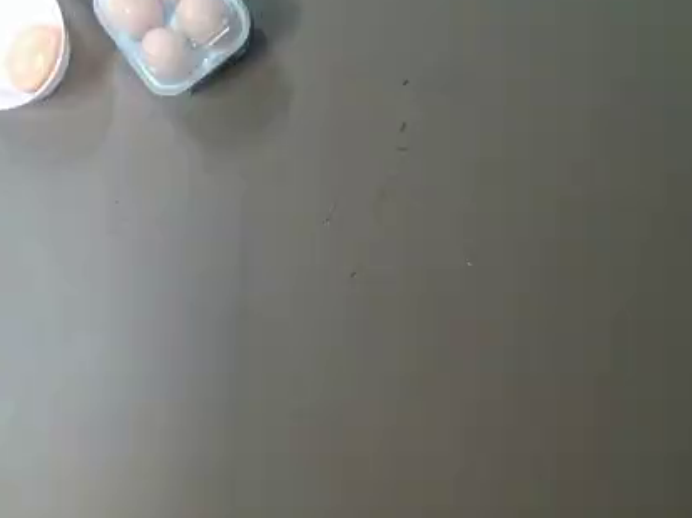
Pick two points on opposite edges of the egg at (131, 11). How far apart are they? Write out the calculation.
Physical size ≈ 4.2 cm
Endpoints: (107, 11), (162, 11)
Size in the image = 162 - 107 = 55 px
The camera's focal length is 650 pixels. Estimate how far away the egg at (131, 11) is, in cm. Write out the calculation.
Distance = focal length × physical size / size in the image = 650 × 4.2 / 55 = 49.6 cm
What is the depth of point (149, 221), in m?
0.58
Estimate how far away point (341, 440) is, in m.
0.62
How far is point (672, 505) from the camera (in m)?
0.62
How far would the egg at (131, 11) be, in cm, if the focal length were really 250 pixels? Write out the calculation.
Distance = focal length × physical size / size in the image = 250 × 4.2 / 55 = 19.1 cm
